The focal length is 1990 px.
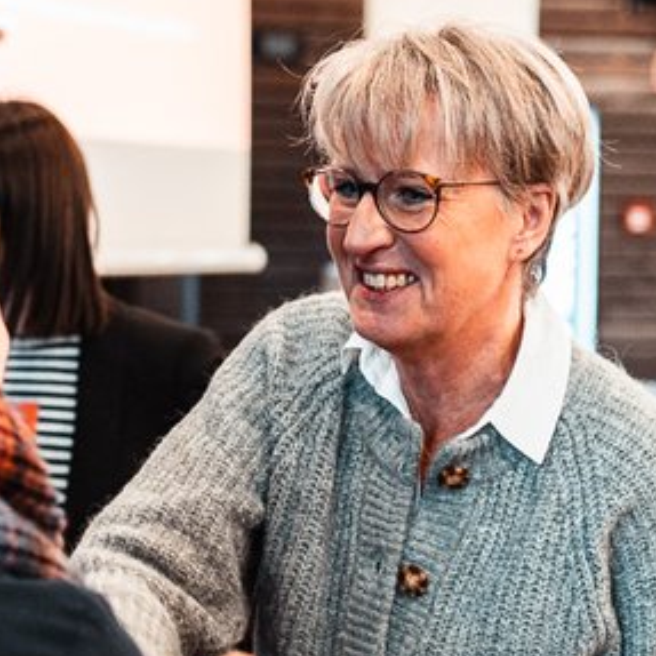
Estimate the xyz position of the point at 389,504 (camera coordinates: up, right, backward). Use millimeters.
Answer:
(-145, 51, -1647)

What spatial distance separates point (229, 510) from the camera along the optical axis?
1666 mm

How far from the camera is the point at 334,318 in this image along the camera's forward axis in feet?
5.80

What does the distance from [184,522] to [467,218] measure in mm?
340

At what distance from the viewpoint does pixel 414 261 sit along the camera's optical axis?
1611 mm

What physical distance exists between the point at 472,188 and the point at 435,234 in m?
0.05

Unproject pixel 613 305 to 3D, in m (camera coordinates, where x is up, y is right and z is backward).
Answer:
(0.11, 1.40, -9.69)

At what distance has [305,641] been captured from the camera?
1.67 m

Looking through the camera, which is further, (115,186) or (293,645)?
(115,186)

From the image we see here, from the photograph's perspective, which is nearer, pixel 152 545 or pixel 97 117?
pixel 152 545

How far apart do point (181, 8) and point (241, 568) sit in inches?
196

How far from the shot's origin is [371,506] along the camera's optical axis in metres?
1.66

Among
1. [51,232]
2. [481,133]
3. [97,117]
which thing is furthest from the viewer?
[97,117]

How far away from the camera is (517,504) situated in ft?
5.30

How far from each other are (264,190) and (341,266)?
8.00 meters

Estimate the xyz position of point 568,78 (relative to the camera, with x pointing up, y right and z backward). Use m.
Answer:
(0.21, 0.20, -1.65)

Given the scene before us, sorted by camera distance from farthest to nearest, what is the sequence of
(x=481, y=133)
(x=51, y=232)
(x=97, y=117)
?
(x=97, y=117) → (x=51, y=232) → (x=481, y=133)

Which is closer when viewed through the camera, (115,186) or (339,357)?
(339,357)

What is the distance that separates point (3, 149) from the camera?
2511 millimetres

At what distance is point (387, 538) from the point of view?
1634 millimetres

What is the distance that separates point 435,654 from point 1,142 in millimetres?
1146

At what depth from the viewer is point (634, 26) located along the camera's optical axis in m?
9.71

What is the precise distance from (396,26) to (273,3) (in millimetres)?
8076
